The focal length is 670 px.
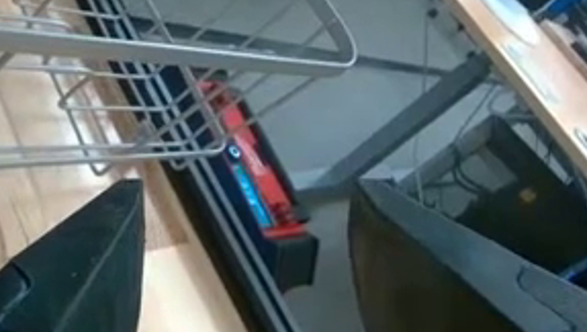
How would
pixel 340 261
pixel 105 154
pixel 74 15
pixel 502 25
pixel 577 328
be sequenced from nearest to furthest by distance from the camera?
pixel 577 328
pixel 105 154
pixel 74 15
pixel 502 25
pixel 340 261

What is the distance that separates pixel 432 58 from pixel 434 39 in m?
0.226

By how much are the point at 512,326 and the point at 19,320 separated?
0.046 meters

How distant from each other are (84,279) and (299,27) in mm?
2946

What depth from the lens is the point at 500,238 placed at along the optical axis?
7.150 ft

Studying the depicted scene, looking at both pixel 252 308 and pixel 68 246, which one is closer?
pixel 68 246

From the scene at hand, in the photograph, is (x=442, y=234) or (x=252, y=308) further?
(x=252, y=308)

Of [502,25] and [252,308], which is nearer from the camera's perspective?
[252,308]

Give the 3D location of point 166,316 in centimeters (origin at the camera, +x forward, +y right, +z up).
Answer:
(35.6, -6.8, -7.9)

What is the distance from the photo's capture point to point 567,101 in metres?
1.757

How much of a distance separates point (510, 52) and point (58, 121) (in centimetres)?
148.8

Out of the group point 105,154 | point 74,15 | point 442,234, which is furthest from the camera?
point 74,15

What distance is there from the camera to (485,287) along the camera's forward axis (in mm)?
74

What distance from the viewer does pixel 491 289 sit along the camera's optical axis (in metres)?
0.074

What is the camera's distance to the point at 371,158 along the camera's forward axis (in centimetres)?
217.9

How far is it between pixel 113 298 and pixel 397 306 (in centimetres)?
3.7

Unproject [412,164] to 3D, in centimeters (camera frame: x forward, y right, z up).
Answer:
(242.9, 40.6, 1.1)

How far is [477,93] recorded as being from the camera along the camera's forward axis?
7.362ft

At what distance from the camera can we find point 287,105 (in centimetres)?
243.1

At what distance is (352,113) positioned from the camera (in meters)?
2.785

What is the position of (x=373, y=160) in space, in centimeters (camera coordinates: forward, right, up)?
(219.2, 24.6, 2.2)

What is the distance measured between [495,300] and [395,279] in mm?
21

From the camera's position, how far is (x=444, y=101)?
2024 millimetres
